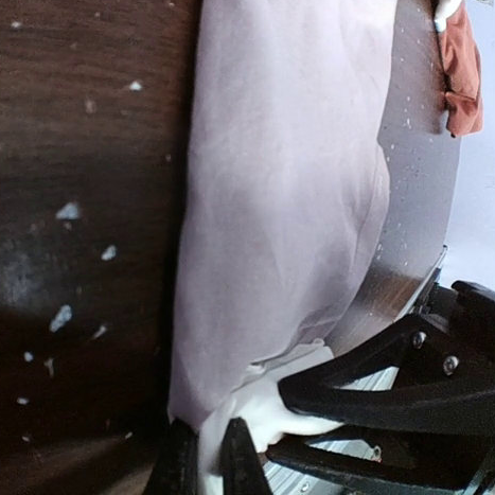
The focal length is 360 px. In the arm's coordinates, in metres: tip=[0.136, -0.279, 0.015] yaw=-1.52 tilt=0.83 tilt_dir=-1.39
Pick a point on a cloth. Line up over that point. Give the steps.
Cloth: at (461, 59)
Spot straight below the gripper: (185, 416)
Gap right in the image ≈ 0.343 m
Gap up in the image ≈ 0.172 m
Image right, in the arm's axes = (cos(yaw), sin(yaw)) = (cos(-1.52), sin(-1.52)) = (0.051, -0.999)
Image up, in the arm's axes = (-sin(yaw), cos(yaw)) = (0.999, 0.051)
Move = gap right × image right + gap up × image up = 0.343 × (0.051, -0.999) + 0.172 × (0.999, 0.051) = (0.189, -0.334) m
Target = tip + move = (0.136, -0.279) + (0.189, -0.334) = (0.325, -0.613) m
Length of the move = √(0.189² + (-0.334)²) = 0.384 m
Lined up before the move (within 0.02 m)? 0.384 ≥ 0.02, so no
